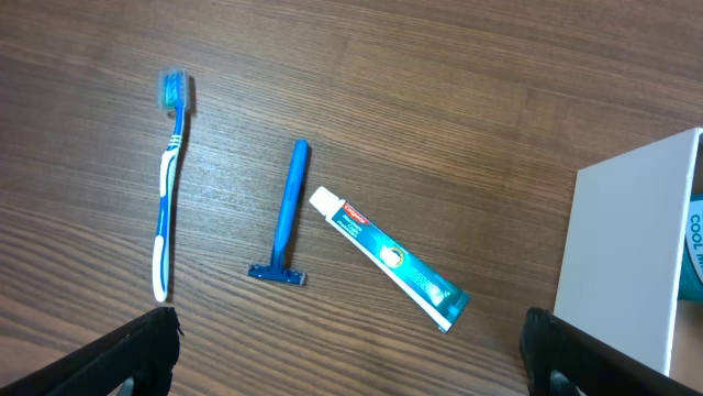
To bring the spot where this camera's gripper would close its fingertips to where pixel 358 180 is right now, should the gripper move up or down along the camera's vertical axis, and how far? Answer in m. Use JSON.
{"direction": "up", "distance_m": 0.049}

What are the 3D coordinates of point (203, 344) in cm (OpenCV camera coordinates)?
(-11.2, 11.0, 26.7)

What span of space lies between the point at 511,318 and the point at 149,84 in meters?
0.354

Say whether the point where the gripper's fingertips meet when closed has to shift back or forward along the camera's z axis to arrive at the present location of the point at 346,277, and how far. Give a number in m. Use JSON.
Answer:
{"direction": "forward", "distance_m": 0.183}

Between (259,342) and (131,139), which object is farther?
(131,139)

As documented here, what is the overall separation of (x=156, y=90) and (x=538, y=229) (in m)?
0.339

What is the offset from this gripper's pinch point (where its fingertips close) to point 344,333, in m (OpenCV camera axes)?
(-0.005, 0.069, 0.176)

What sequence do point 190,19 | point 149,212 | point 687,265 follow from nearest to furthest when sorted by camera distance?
point 687,265 → point 149,212 → point 190,19

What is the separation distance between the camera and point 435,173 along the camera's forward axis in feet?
0.967

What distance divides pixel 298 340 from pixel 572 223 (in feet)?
0.773

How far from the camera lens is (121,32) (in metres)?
0.311

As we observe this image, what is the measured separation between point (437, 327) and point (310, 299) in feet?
0.328

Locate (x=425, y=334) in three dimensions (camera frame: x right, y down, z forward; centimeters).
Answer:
(5.7, 10.4, 27.3)

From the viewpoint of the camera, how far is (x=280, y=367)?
266 millimetres

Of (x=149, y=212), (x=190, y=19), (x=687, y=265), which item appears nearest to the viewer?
(x=687, y=265)

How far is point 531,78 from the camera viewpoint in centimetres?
31.3

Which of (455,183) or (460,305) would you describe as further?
(455,183)

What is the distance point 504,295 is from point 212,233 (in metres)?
0.235

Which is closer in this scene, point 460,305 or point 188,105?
point 460,305

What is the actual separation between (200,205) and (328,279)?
11.9 centimetres

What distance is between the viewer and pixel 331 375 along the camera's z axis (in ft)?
0.873

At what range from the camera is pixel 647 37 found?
0.323 m

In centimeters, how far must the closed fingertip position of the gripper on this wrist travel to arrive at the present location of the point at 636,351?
18.9

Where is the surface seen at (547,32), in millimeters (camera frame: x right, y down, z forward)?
(178, -152, 322)

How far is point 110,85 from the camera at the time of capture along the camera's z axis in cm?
30.2

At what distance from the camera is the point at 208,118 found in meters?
0.298

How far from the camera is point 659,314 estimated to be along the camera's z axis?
184 millimetres
